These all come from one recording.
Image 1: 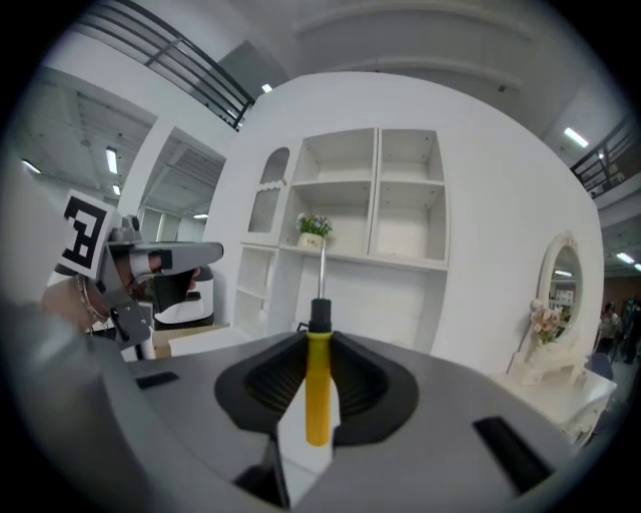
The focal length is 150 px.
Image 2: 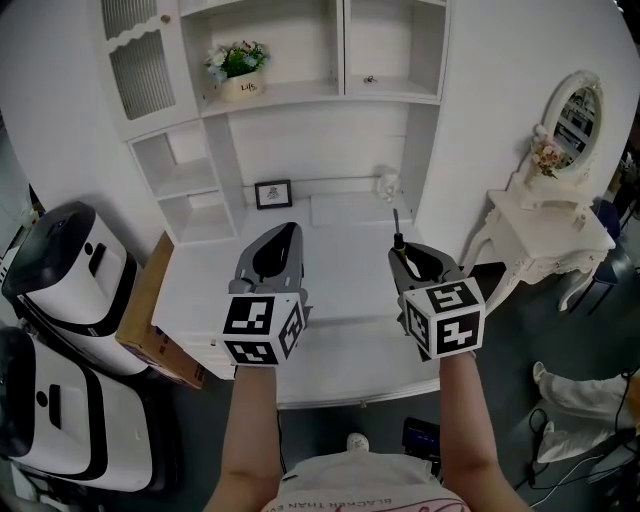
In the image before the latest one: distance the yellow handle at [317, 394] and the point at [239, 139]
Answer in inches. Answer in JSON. {"answer_in": 93.1}
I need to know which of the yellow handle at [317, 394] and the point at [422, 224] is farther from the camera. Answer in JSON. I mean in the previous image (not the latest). {"answer": "point at [422, 224]"}
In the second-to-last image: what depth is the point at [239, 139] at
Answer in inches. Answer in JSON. {"answer_in": 58.7}
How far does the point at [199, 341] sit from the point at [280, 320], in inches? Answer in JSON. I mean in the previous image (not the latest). {"answer_in": 16.8}
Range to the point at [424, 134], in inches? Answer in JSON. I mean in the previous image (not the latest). {"answer_in": 20.0}
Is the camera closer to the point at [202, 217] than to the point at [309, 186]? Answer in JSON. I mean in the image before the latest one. {"answer": false}
